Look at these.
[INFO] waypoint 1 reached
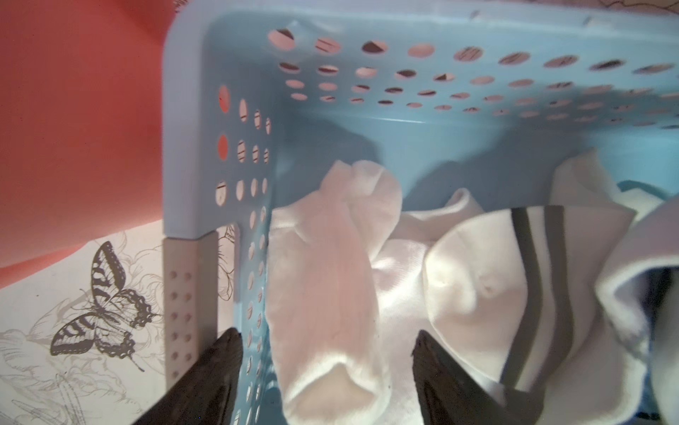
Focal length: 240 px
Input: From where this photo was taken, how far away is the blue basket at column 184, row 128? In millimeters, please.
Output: 66 millimetres
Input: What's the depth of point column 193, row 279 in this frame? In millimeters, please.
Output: 73 millimetres
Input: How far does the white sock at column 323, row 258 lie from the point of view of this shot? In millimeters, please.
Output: 110 millimetres
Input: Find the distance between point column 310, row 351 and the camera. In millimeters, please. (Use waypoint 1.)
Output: 96 millimetres
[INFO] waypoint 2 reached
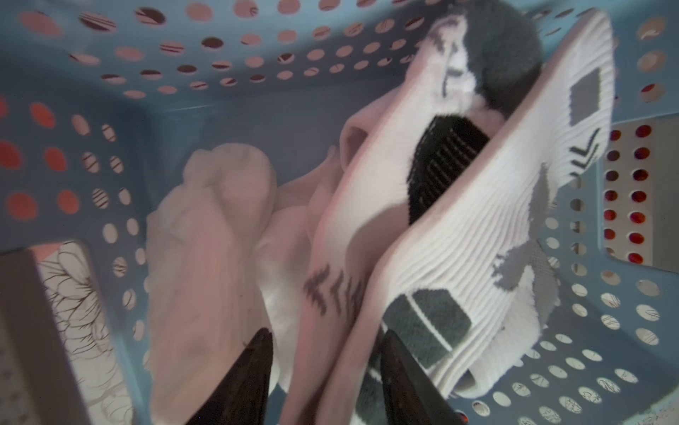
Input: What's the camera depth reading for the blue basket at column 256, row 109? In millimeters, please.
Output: 145 millimetres
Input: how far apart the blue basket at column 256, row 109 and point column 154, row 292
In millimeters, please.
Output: 108 millimetres
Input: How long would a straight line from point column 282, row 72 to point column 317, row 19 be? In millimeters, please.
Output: 38 millimetres
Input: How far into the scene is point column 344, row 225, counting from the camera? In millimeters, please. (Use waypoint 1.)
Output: 113 millimetres
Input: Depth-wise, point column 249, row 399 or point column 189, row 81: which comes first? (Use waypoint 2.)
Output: Point column 249, row 399
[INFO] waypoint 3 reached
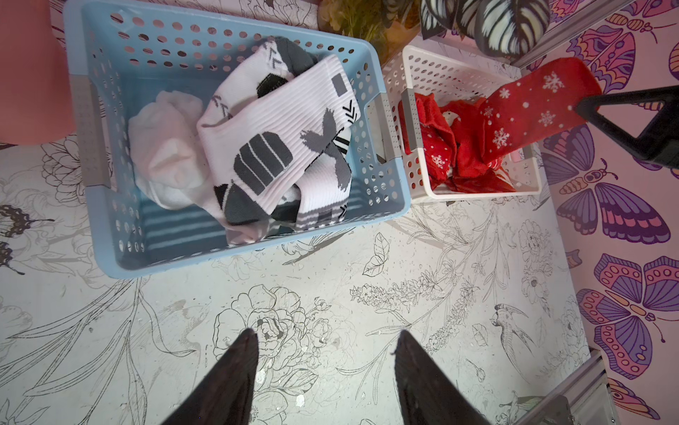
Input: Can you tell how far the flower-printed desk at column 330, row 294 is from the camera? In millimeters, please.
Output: 316 millimetres
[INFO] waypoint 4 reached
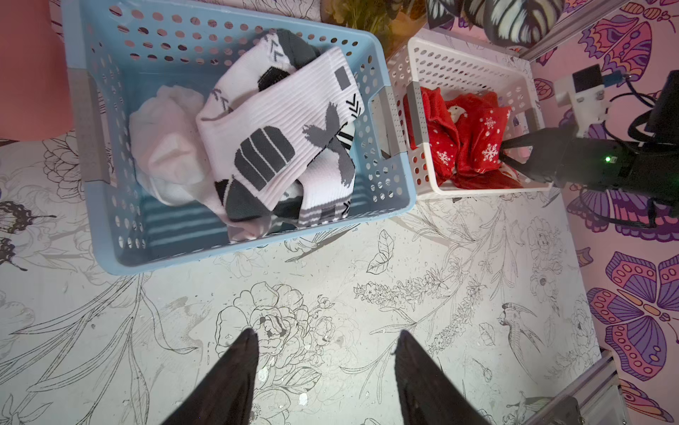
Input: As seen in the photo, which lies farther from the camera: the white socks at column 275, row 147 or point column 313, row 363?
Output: Point column 313, row 363
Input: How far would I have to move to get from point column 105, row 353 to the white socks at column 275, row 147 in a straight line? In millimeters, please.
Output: 235 millimetres
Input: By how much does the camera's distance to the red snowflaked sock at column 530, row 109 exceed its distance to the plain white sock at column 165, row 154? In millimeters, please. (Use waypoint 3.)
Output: 100 millimetres
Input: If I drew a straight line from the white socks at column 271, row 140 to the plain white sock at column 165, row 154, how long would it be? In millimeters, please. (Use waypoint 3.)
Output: 91 millimetres
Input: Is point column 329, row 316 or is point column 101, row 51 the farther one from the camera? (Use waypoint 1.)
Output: Point column 329, row 316
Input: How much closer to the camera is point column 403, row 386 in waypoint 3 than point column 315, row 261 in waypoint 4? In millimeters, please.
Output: 223 millimetres
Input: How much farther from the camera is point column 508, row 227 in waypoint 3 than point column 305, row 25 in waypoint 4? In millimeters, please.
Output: 252 millimetres
